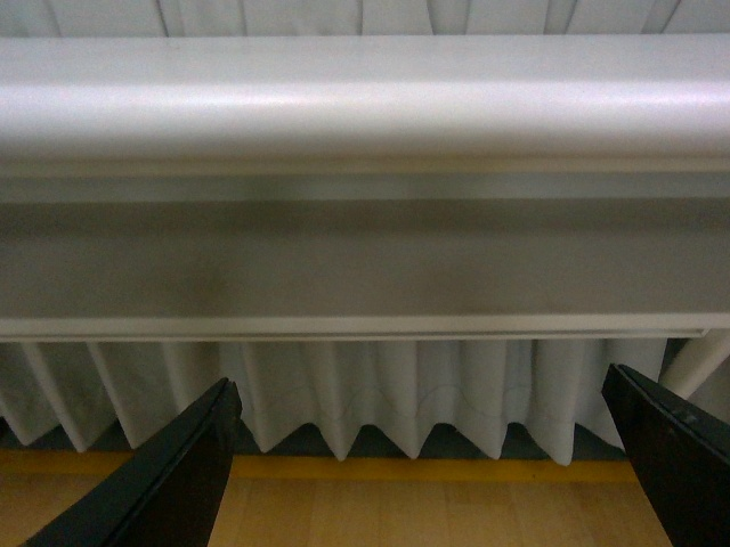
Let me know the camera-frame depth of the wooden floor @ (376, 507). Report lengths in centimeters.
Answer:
77.9 centimeters.
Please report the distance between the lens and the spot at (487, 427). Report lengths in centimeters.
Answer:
80.1 centimeters.
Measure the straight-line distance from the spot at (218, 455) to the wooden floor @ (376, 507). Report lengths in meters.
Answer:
0.782 meters.
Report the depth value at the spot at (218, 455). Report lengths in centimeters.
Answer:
8.7 centimeters.
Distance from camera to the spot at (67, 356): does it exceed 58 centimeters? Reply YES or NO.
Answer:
YES.
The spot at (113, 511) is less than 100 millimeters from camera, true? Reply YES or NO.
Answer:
YES.
